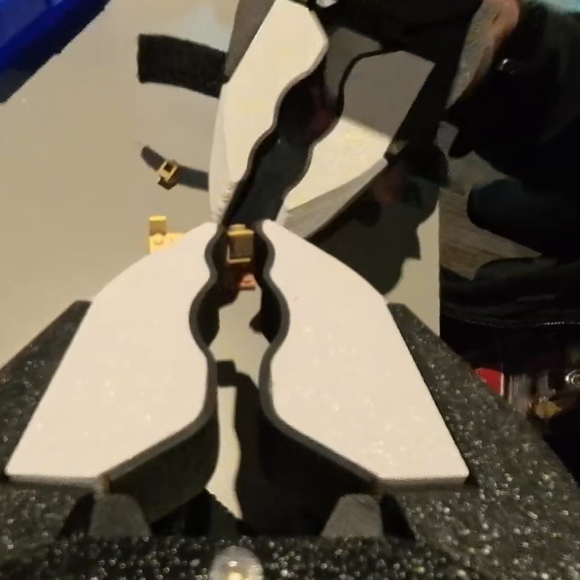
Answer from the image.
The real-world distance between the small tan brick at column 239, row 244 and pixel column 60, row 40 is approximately 27.3 cm.
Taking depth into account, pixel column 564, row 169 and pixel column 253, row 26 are 21.5 cm apart.
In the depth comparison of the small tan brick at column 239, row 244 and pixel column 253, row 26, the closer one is the small tan brick at column 239, row 244.
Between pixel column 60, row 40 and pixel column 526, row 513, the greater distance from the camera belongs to pixel column 60, row 40.
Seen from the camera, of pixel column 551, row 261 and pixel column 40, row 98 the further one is pixel column 551, row 261.
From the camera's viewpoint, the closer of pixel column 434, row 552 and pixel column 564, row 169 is pixel column 434, row 552.
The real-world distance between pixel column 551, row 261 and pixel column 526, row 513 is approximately 32.7 cm.
